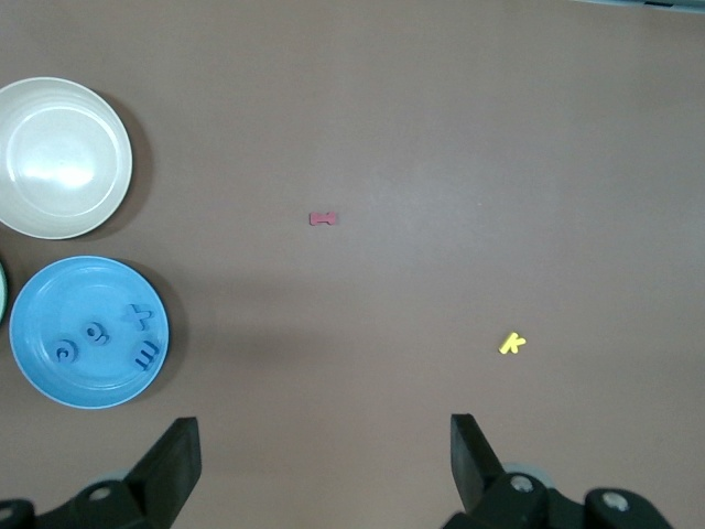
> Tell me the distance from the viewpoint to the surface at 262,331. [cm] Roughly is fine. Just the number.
57
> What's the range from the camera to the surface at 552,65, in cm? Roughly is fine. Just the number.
56
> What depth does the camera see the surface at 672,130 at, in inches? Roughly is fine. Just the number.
23
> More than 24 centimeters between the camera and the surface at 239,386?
yes
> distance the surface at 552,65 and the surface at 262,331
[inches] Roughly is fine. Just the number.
21
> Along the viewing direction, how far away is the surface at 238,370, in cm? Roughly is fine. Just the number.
57
